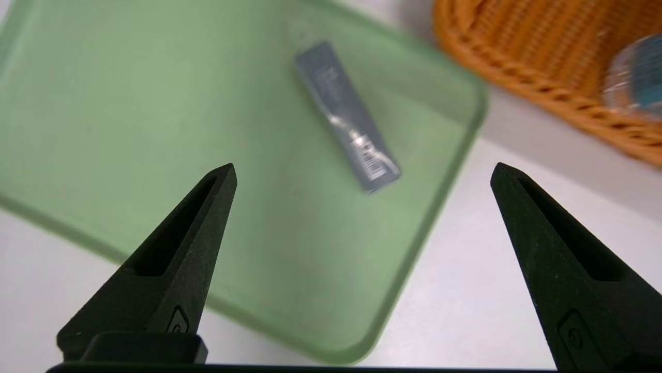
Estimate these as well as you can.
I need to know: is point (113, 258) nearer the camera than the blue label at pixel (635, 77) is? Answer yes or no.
No.

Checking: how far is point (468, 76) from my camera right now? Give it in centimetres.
27.2 cm.

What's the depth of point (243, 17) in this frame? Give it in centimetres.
27.9 cm.

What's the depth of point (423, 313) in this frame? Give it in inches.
11.2 in.

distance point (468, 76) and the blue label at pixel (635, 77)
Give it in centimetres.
11.4 cm.

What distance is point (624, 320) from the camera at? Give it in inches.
2.4 in.

